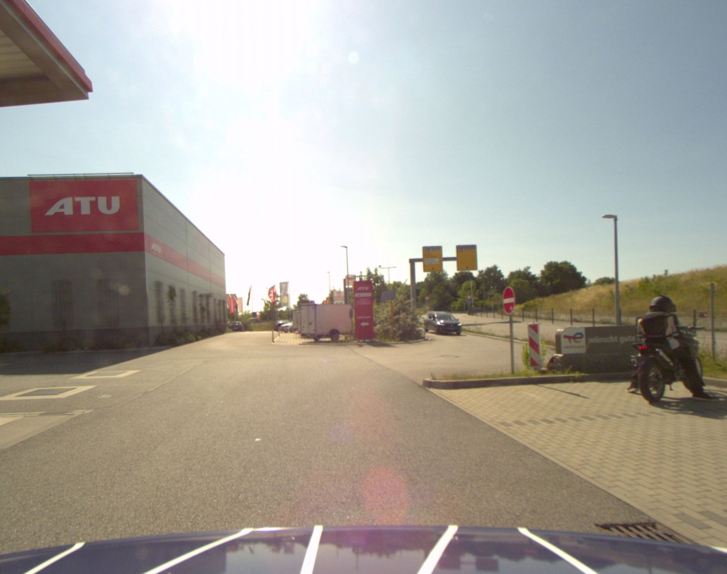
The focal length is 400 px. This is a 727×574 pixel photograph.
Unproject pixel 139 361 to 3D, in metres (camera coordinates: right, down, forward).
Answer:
(-9.42, 3.07, 15.39)

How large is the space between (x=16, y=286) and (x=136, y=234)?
22.2ft

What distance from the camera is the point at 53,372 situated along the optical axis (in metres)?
12.5

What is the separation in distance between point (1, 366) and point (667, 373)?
806 inches

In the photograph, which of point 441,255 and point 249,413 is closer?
point 249,413

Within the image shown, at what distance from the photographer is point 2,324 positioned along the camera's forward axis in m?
18.5

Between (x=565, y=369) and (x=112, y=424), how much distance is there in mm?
9210

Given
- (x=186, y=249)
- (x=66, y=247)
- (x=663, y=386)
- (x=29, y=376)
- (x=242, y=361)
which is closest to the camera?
(x=663, y=386)

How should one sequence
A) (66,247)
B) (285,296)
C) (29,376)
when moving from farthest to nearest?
(285,296) > (66,247) > (29,376)

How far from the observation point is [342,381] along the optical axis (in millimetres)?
10059

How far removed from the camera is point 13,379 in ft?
35.2

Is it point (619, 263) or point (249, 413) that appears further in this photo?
point (619, 263)

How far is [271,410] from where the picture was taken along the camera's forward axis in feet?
23.0

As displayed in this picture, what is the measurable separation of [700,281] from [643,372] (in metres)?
41.3

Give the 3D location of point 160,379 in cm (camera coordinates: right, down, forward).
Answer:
(-597, 268, 1077)

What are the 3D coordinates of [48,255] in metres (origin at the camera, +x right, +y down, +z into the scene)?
(-16.61, -1.69, 19.34)

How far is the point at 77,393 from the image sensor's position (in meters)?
8.71

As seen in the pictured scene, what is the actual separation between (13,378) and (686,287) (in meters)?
47.9

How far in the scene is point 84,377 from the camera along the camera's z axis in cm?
1125

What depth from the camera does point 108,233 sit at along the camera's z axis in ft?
65.5

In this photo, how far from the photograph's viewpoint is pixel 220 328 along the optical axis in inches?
1482

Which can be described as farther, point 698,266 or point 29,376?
point 698,266

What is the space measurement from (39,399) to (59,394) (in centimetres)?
54
